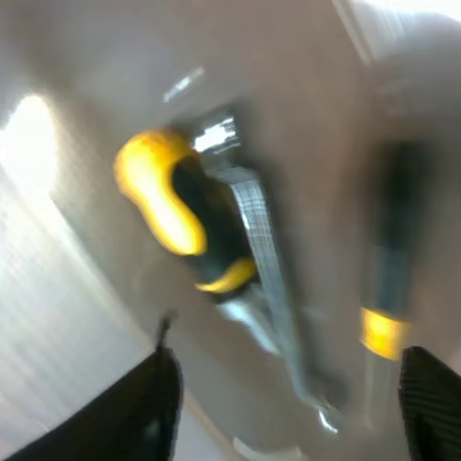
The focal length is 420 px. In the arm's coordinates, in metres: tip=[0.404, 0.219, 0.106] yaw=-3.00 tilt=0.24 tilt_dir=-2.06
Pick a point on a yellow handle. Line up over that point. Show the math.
Yellow handle: at (179, 219)
Going straight down, the gripper lands at: (256, 244)
Offset right in the image ≈ -0.034 m
Offset up in the image ≈ 0.018 m
Image right, in the arm's axes = (cos(yaw), sin(yaw)) = (cos(-3.00), sin(-3.00)) = (-0.990, -0.141)
Image up, in the arm's axes = (-sin(yaw), cos(yaw)) = (0.141, -0.990)
Move = offset right * image right + offset up * image up = -0.034 * (-0.990, -0.141) + 0.018 * (0.141, -0.990) = (0.036, -0.013) m
Target = tip + move = (0.404, 0.219) + (0.036, -0.013) = (0.440, 0.206) m
Distance to move = sqrt(0.036^2 + (-0.013)^2) = 0.038 m
Lined up to begin with (within 0.02 m)? 0.038 >= 0.02, so no
